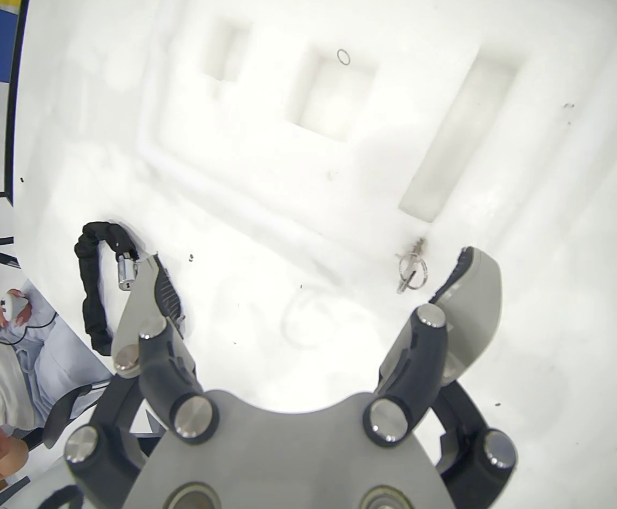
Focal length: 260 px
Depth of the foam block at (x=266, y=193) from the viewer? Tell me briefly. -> Depth: 7.4 inches.
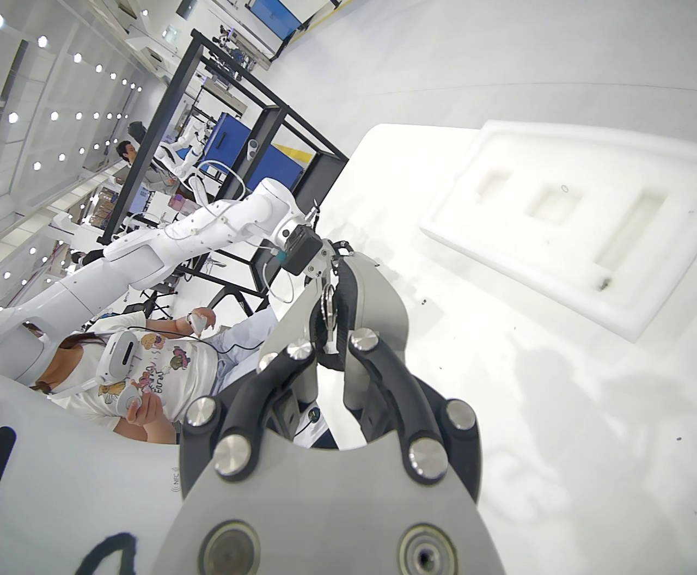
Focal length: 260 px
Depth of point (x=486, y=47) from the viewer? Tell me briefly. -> Depth: 51.6 inches.
